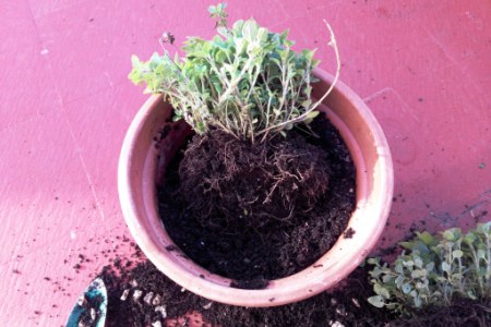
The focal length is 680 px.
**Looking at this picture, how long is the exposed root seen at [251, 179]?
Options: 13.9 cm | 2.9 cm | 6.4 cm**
13.9 cm

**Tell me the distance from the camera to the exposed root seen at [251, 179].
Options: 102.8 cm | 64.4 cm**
64.4 cm

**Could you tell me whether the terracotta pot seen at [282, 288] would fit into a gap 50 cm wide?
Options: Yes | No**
Yes

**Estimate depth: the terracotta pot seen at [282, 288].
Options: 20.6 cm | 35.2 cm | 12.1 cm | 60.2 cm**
60.2 cm

